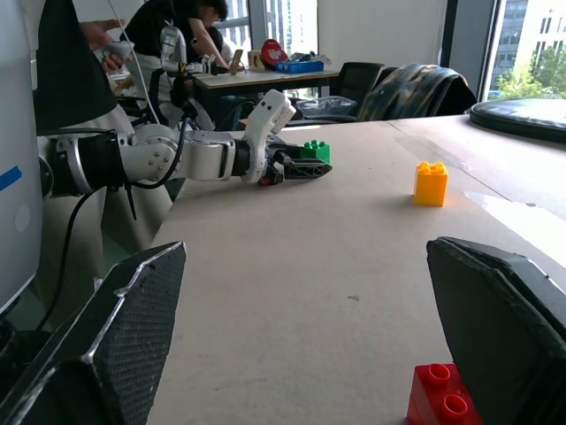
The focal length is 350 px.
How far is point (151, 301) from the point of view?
7.7 centimetres

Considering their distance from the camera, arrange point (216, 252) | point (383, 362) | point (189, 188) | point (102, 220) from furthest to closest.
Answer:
point (102, 220)
point (189, 188)
point (216, 252)
point (383, 362)

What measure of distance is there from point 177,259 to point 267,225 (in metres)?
0.270

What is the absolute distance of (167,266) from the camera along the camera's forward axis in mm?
88

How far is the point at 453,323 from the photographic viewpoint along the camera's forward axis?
8.5 centimetres

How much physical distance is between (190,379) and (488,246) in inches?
7.09

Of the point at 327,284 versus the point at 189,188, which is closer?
the point at 327,284

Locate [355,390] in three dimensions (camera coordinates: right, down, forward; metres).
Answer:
(0.044, 0.098, 0.191)

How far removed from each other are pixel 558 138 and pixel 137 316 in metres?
0.636

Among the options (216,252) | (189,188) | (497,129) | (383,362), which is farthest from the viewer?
(497,129)

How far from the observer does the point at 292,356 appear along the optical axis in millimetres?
216

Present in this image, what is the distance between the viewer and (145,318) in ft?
0.239

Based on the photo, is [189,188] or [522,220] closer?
[522,220]

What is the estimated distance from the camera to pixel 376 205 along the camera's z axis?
1.263ft

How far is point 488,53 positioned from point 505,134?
0.794 meters

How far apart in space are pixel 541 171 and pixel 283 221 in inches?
13.12

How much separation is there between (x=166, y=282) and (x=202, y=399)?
0.137 m

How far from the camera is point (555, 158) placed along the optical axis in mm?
464

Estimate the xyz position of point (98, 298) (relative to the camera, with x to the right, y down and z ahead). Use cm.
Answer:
(-3.4, 1.7, 6.6)

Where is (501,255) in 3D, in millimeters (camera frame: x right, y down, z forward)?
(51, 10, 77)

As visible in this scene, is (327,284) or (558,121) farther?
(558,121)

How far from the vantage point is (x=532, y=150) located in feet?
1.654

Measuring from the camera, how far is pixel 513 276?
0.069 meters
